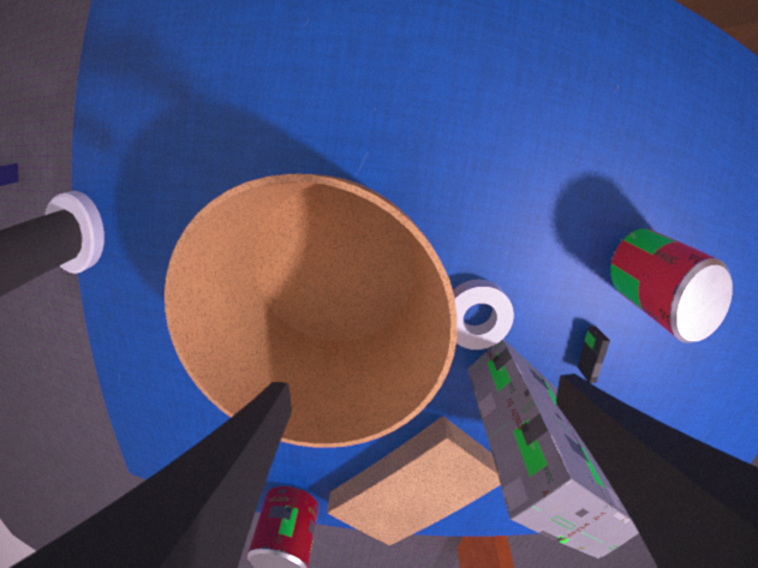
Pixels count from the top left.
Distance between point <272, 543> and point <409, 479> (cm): 17.7
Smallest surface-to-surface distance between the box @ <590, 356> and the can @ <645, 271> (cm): 4.2
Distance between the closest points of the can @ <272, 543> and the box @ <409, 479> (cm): 2.5
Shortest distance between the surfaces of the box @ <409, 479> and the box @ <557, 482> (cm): 5.9
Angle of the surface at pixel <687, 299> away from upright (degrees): 89
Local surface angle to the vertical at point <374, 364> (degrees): 8
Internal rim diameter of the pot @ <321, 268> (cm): 17.7
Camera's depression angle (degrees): 70
